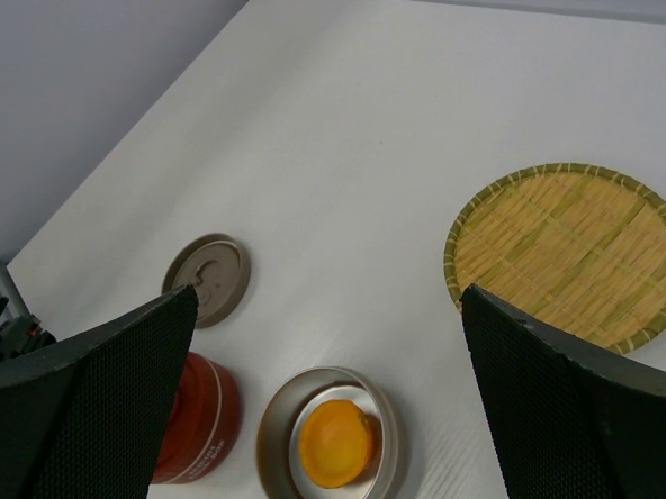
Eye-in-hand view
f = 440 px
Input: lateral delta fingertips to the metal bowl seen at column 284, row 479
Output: Left 4.0 centimeters
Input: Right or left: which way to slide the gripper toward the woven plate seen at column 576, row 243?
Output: Right
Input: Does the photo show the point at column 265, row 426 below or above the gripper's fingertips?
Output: Below
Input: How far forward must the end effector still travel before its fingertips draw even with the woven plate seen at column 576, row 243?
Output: 14.4 centimeters
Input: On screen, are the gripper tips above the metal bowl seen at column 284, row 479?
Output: Yes
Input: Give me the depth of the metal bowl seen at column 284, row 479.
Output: 35.5 centimeters
